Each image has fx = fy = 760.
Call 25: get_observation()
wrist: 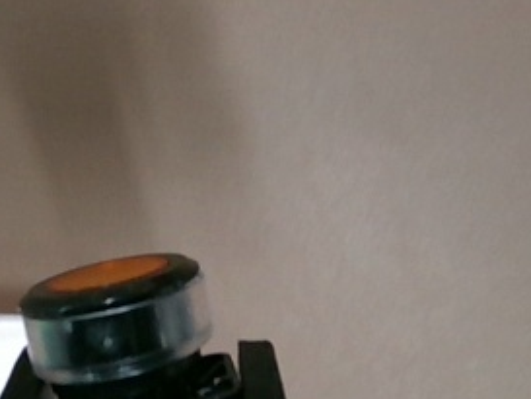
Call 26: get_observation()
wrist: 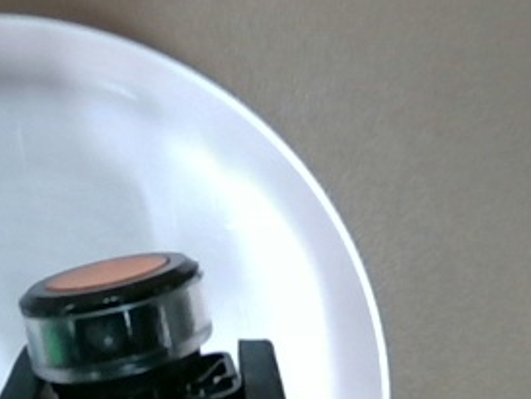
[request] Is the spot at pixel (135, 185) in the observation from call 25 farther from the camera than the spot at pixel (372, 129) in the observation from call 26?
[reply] yes
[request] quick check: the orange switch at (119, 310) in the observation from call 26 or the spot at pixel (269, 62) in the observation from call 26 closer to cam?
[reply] orange switch at (119, 310) in the observation from call 26
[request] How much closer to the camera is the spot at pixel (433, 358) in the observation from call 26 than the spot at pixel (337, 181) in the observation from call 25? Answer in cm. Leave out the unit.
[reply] 10
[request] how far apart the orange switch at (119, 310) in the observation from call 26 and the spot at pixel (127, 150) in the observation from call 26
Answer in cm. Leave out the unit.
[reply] 6
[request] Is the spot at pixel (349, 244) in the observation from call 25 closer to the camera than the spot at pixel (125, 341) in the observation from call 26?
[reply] no
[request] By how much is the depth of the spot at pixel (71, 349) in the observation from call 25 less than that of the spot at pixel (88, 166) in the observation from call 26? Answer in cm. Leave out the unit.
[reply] 5
